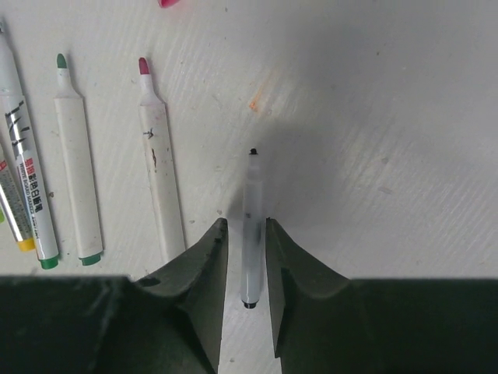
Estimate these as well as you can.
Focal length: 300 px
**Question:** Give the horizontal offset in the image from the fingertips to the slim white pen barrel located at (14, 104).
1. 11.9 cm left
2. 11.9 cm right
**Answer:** 1. 11.9 cm left

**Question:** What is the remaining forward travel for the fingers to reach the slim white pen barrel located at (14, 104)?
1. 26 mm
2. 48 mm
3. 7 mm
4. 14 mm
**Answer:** 2. 48 mm

